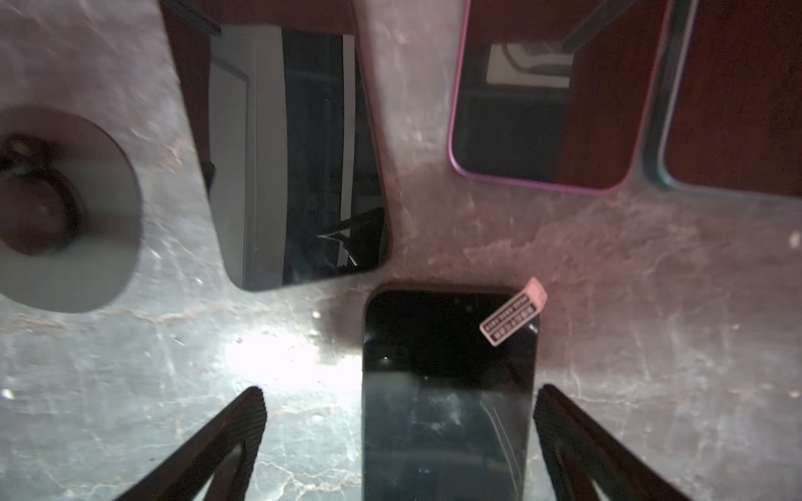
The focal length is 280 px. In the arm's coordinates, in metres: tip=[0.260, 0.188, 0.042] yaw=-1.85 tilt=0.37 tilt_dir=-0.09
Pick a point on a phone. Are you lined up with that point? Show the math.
Phone: at (555, 72)
Where the gripper would land: (397, 364)
Offset right in the picture ≈ 0.059 m
Offset up in the picture ≈ 0.107 m
Picture right, in the arm's axes = (cos(yaw), sin(yaw)) = (cos(-1.85), sin(-1.85)) = (-0.276, -0.961)
Picture up, in the arm's axes = (-sin(yaw), cos(yaw)) = (0.961, -0.276)
Move = offset right · picture right + offset up · picture up = 0.059 · (-0.276, -0.961) + 0.107 · (0.961, -0.276) = (0.087, -0.086) m
Goal = tip + move = (0.260, 0.188) + (0.087, -0.086) = (0.347, 0.102) m
Distance to move = √(0.087² + (-0.086)²) = 0.122 m
Lined up (within 0.02 m)? 0.122 ≥ 0.02, so no
